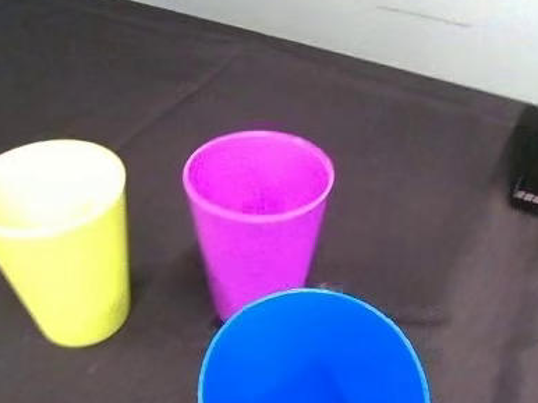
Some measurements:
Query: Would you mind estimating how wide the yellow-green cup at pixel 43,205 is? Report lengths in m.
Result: Something like 0.059 meters.
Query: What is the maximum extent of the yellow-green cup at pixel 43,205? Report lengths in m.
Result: 0.092 meters end to end.
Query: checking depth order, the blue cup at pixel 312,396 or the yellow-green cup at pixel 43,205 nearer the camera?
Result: The blue cup is in front.
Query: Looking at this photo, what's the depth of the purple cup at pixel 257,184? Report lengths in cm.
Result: Around 27.4 centimeters.
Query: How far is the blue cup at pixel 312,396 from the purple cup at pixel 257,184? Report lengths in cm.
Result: That's roughly 12.4 centimeters.
